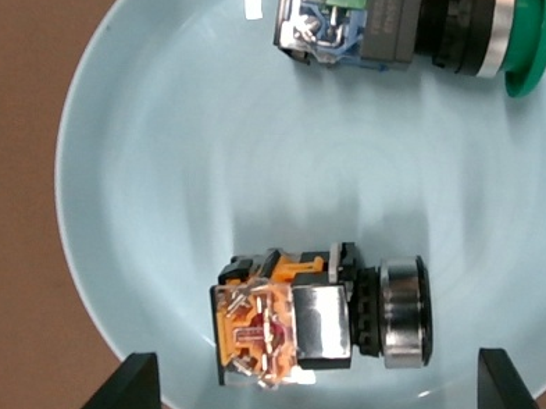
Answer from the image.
- Where do I need to move, side to side and up and down, to be pointing at the orange switch?
- left 0.3 cm / up 1.6 cm
